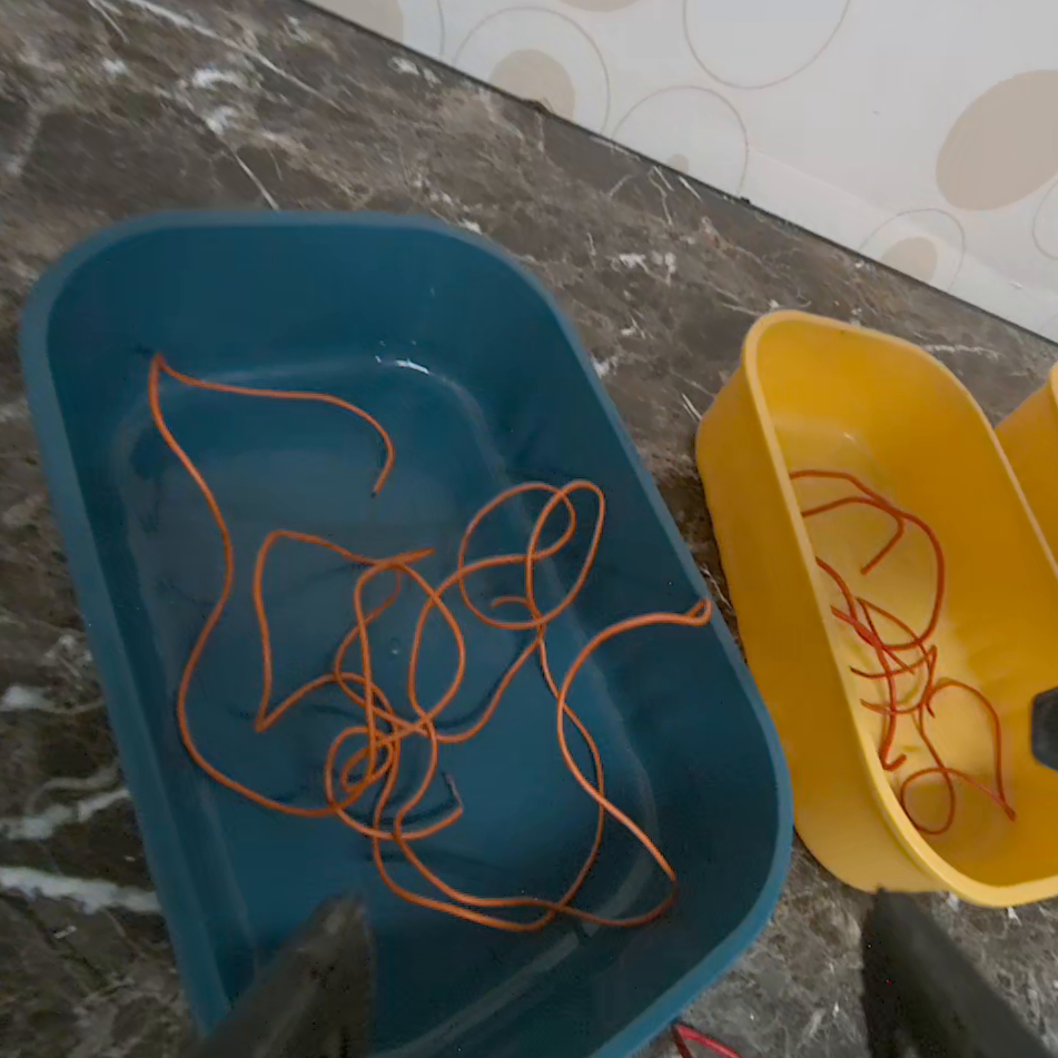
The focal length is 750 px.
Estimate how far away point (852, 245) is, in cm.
60.5
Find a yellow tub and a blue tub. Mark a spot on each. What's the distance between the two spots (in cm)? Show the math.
Yellow tub: pixel (852, 387), depth ≈ 40.6 cm
Blue tub: pixel (299, 307), depth ≈ 26.6 cm
Difference across the image ≈ 24.0 cm
Depth difference = 40.6 − 26.6 = 14.0 cm
Total distance = √(difference across the image² + depth difference²) = √(24.0² + 14.0²) = 27.8 cm
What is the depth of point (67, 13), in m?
0.321
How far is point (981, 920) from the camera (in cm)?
32.5
